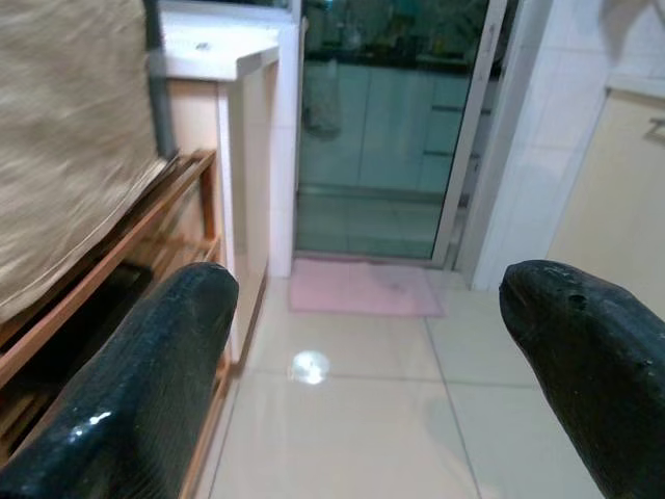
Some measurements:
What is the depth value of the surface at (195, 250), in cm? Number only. 80.2
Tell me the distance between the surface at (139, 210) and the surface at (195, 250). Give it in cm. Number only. 28.2
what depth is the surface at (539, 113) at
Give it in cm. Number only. 114.6
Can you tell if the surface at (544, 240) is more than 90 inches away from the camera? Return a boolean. False
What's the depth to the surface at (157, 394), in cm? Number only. 6.2
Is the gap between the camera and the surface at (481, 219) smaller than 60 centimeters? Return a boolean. False
